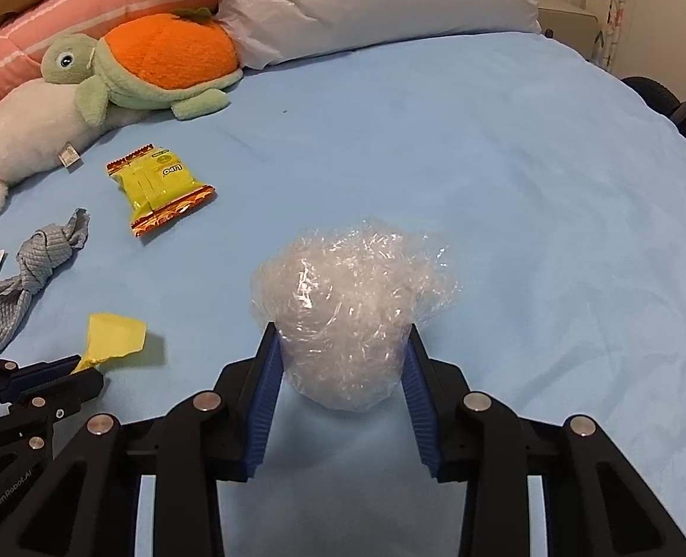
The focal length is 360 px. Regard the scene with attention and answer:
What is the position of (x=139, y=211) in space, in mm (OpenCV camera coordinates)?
(-144, -44, 225)

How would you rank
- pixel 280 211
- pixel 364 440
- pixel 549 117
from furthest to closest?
1. pixel 549 117
2. pixel 280 211
3. pixel 364 440

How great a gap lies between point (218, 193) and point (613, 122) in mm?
399

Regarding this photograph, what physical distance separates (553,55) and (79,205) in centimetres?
61.1

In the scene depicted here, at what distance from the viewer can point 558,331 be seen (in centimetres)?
17.0

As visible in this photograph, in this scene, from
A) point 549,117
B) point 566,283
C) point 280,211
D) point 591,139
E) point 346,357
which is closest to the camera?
point 346,357

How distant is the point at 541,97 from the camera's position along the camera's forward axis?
1.009ft

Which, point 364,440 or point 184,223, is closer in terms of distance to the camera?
point 364,440

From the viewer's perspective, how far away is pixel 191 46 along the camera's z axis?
0.969 ft

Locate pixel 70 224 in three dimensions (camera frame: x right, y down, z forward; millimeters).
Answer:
(-214, -36, 223)

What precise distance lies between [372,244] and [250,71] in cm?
36.5

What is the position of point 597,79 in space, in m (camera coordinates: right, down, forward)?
(0.347, -0.258, 0.343)

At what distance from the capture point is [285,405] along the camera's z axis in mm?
165

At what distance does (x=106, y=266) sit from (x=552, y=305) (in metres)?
0.291

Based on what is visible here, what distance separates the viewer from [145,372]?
17.5cm

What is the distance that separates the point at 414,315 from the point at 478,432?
0.056 metres

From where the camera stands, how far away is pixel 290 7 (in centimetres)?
31.7

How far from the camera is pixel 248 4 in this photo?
30.9 cm

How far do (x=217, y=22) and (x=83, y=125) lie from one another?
19.4 cm

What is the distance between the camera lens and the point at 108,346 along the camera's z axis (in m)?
0.164

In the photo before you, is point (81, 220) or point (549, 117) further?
point (549, 117)

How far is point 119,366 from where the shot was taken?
177 mm
